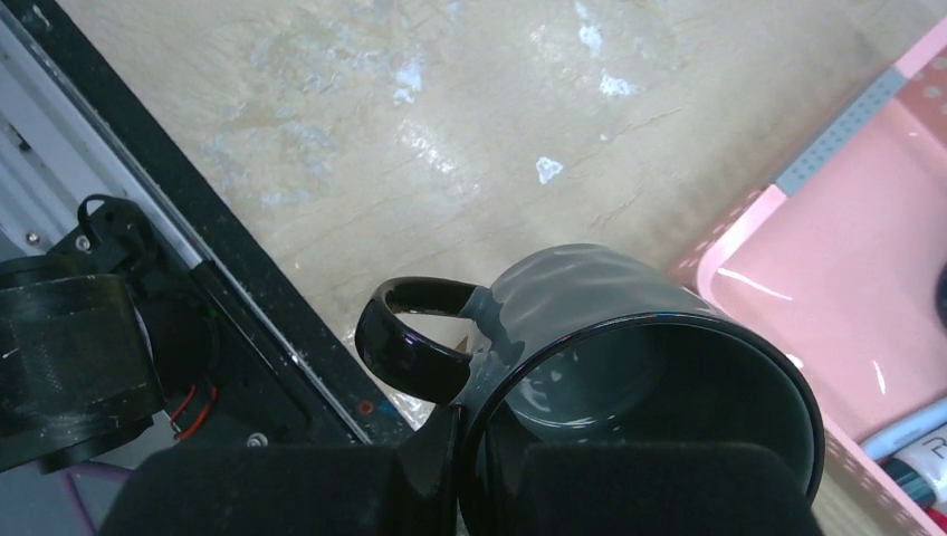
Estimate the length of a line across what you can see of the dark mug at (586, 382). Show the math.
Real size ≈ 8.7 cm
Edge pixels: (427, 399), (789, 361)
Size in the image = sqrt((789 - 427)^2 + (399 - 361)^2) = 364 px
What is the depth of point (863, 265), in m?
0.314
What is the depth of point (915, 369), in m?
0.315
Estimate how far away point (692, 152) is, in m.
0.317
